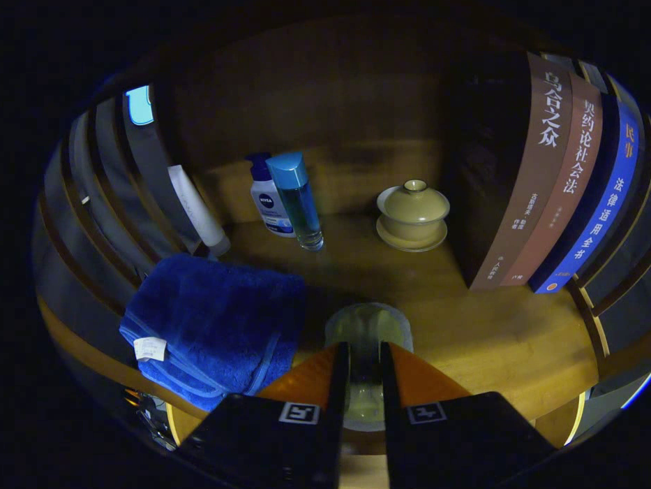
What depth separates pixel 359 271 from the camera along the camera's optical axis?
0.252m

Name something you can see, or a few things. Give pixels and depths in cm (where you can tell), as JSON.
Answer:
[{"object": "white tube", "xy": [197, 208], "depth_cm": 27.0}, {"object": "wooden countertop", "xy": [493, 337], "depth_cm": 15.2}, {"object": "saucer", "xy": [413, 245], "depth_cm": 24.7}, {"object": "folded blue towel", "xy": [214, 323], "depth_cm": 16.5}, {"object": "white pump bottle", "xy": [268, 204], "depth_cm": 28.5}, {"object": "clear glass cup", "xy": [368, 320]}]

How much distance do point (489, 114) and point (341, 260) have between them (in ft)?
0.769

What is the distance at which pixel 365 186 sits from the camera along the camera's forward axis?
0.302 metres

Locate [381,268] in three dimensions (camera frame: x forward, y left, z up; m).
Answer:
(0.248, -0.062, -0.031)

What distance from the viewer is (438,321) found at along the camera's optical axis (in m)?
0.184

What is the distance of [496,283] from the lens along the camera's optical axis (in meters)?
0.184

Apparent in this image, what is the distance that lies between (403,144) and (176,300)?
1.055 ft

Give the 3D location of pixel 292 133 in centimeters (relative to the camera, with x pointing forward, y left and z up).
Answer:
(25.5, 4.7, 16.0)

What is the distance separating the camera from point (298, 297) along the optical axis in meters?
0.210

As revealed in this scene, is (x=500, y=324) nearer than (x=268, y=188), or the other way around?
(x=500, y=324)

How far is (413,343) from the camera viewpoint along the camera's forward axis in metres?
0.175

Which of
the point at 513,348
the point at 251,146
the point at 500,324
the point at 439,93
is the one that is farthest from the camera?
the point at 251,146

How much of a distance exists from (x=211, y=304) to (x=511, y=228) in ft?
0.853

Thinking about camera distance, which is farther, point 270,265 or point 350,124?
point 270,265

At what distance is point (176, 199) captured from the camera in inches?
10.62

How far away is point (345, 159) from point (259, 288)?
0.205m

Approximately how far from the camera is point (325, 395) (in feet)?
0.234
